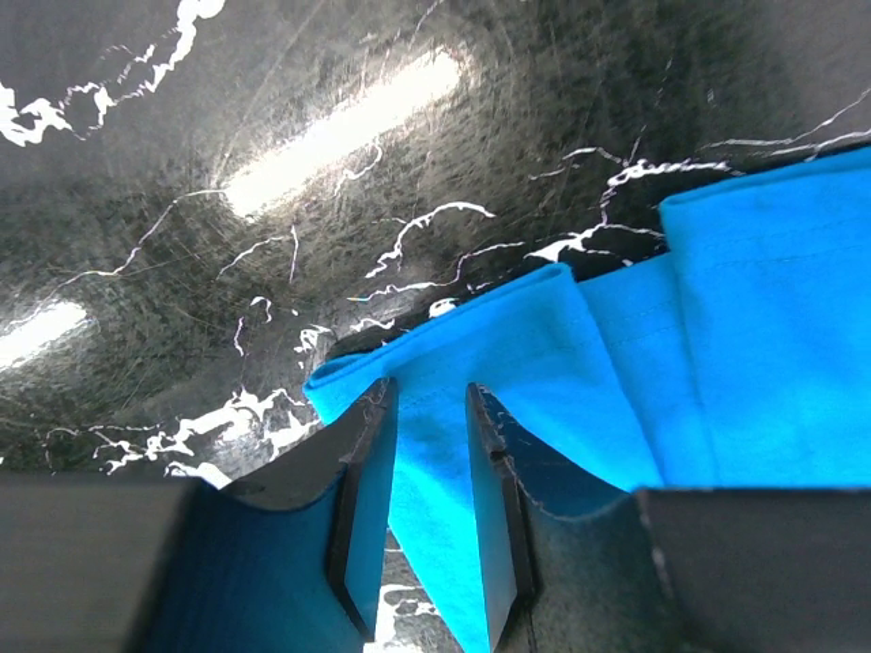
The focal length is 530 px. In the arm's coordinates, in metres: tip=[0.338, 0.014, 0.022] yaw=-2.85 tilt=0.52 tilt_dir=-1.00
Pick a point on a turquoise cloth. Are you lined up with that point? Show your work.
Turquoise cloth: pixel (709, 363)
Spot straight below the gripper: (434, 390)
Offset right in the image ≈ 0.074 m
Offset up in the image ≈ 0.014 m
Image right, in the arm's axes = (cos(yaw), sin(yaw)) = (cos(-2.85), sin(-2.85)) = (-0.958, -0.287)
Image up, in the arm's axes = (-sin(yaw), cos(yaw)) = (0.287, -0.958)
Move = offset right · image right + offset up · image up = 0.074 · (-0.958, -0.287) + 0.014 · (0.287, -0.958) = (-0.067, -0.035) m
New position = tip + move = (0.338, 0.014) + (-0.067, -0.035) = (0.271, -0.021) m
Length of the move = √((-0.067)² + (-0.035)²) = 0.076 m
Lined up (within 0.02 m)? 0.076 ≥ 0.02, so no
